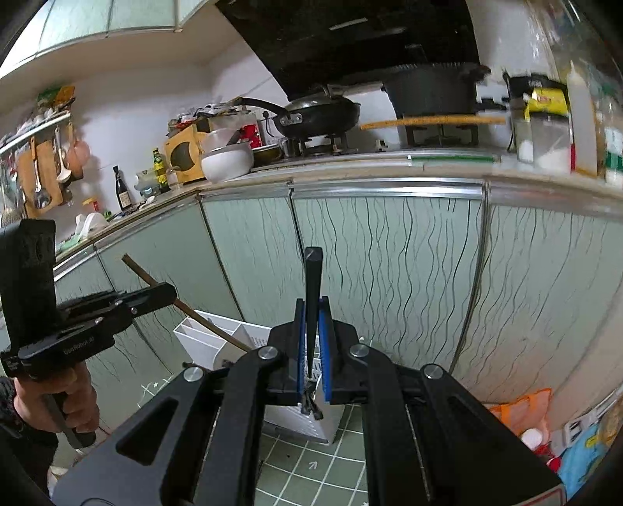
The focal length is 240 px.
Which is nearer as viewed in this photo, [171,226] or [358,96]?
[171,226]

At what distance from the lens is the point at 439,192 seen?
15.24 inches

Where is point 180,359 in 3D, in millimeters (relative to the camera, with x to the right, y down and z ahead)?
(-532, 457, 814)

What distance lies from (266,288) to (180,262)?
34.4 centimetres

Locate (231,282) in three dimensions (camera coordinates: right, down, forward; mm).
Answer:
(-334, 144, 988)

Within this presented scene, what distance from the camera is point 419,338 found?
557 mm

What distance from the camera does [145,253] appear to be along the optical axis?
0.687m

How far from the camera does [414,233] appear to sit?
45.5cm

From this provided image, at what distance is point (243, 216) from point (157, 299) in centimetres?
60.0

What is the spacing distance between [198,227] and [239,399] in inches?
35.85

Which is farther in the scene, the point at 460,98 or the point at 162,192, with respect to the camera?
the point at 162,192

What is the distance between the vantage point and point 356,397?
0.217ft

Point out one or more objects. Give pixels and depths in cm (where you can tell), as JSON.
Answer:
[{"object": "brown chopstick", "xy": [136, 269]}, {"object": "white holder", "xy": [195, 335], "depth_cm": 29.9}, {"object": "black chopsticks", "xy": [314, 269]}]

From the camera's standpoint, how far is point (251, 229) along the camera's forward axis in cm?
74.1

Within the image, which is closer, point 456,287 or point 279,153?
point 456,287

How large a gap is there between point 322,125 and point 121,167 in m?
1.090

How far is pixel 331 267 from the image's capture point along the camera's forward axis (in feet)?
2.058

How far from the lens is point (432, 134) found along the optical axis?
60.8 centimetres
